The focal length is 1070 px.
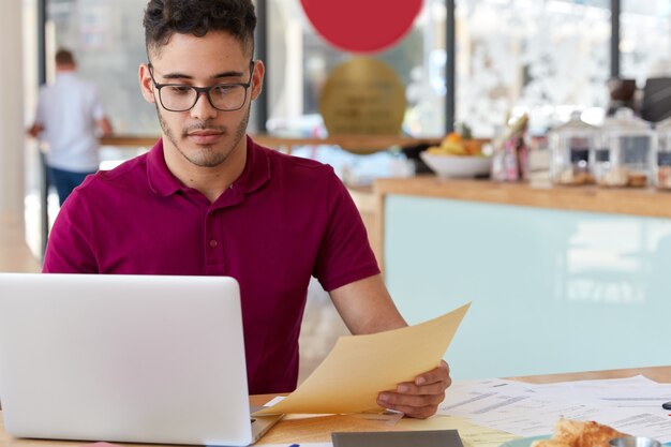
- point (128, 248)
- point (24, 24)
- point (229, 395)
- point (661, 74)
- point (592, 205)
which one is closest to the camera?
point (229, 395)

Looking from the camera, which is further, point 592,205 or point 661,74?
point 661,74

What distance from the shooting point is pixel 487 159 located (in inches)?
153

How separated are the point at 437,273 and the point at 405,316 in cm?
23

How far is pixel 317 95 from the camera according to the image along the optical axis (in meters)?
7.66

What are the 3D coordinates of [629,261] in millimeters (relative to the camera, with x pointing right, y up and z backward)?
(832, -106, -3021)

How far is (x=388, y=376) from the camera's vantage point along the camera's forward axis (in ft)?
4.92

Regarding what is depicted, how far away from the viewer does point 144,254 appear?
6.07 feet

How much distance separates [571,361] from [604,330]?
14 cm

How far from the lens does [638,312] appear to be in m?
2.98

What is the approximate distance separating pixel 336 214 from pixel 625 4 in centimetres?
709

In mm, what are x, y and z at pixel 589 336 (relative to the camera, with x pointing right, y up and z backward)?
(738, -328, -3111)

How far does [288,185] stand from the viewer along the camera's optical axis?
1940 millimetres

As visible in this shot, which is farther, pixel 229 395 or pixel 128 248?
pixel 128 248

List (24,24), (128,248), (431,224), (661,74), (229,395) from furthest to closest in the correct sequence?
(661,74) > (24,24) > (431,224) > (128,248) > (229,395)

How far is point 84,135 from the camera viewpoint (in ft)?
21.1

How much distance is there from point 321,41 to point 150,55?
19.8 ft

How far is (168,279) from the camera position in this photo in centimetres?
130

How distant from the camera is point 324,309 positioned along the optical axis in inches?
224

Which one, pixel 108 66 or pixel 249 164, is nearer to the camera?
pixel 249 164

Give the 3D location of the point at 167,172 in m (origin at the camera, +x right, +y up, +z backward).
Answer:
(-0.29, 0.09, -1.85)

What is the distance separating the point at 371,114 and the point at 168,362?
646 centimetres

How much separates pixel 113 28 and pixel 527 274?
14.7 feet
